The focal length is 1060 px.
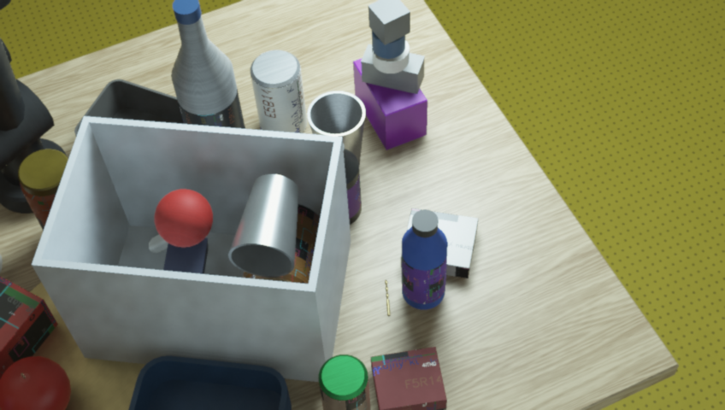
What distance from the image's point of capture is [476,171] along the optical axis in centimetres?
142.3

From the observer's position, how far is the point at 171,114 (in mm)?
1472

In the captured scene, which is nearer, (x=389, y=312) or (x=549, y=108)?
(x=389, y=312)

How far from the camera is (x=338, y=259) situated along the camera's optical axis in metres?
1.255

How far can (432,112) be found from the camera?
1483 mm

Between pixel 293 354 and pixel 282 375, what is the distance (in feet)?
0.203

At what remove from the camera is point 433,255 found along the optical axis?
3.976ft

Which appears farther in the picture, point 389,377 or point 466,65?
point 466,65

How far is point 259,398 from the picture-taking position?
1.245 meters

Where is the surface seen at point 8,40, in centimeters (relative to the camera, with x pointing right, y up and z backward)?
(-95.7, 44.5, -286.3)

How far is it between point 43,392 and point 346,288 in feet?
1.253

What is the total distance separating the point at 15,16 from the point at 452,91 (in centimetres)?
181.4

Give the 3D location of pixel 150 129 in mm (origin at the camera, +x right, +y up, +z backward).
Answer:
(-241, 86, -1206)

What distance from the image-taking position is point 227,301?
111.6 centimetres

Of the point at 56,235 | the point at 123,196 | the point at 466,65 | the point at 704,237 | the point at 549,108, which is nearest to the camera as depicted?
the point at 56,235

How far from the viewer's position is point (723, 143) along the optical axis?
258.2cm

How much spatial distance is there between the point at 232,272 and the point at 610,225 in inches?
52.85

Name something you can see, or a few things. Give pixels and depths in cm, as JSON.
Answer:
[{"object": "can", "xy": [279, 92], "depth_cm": 137.2}, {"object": "ball", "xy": [183, 218], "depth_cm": 118.4}]
